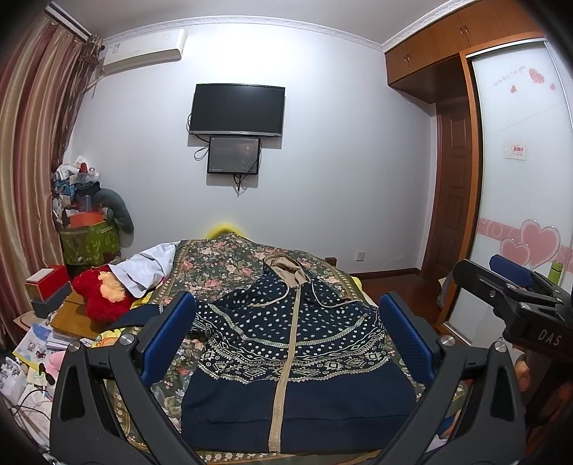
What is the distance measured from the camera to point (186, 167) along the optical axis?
5.260ft

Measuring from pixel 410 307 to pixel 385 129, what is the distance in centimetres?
170.4

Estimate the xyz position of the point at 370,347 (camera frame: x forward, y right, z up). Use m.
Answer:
(0.438, 0.197, -0.274)

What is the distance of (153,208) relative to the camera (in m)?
1.615

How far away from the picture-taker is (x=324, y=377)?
0.324 m

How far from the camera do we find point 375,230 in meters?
2.106

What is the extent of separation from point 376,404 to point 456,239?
2.180 metres

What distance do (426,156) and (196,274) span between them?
2516 millimetres

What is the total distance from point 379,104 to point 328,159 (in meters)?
0.849

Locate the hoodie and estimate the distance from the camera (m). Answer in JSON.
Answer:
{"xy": [290, 343], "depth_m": 0.470}

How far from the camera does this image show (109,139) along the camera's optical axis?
4.448ft

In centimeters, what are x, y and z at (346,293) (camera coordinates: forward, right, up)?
(75.9, 21.6, -22.9)

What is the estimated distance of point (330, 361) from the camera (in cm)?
37.7

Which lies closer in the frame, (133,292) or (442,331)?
(133,292)

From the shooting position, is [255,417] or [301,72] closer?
[255,417]

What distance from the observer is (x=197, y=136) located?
5.122 feet

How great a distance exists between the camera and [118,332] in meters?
0.384

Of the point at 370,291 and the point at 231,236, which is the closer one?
the point at 231,236
